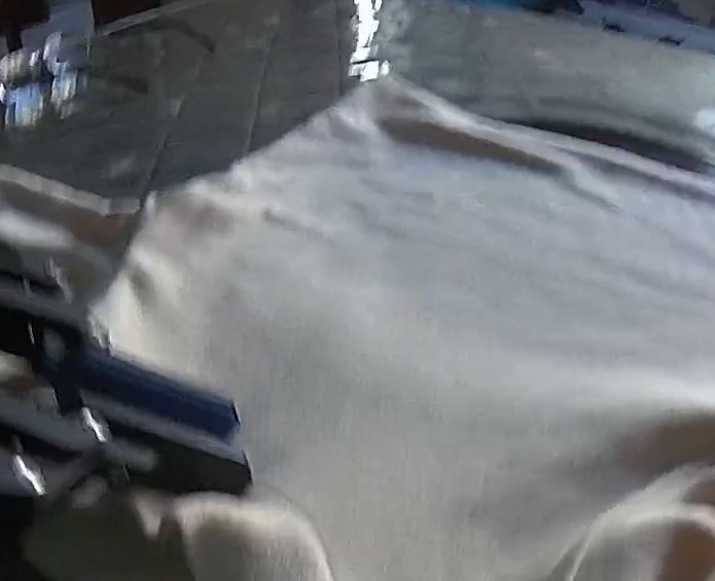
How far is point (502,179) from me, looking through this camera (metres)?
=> I'd say 0.376 metres.
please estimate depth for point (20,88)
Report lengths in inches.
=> I'd estimate 23.3 inches.
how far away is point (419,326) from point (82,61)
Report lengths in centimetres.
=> That's roughly 52.2 centimetres.
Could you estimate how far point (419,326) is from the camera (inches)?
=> Estimated at 10.7 inches.
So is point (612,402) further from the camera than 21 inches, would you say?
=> no
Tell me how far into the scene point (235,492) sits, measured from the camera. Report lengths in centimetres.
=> That's 19.5 centimetres.
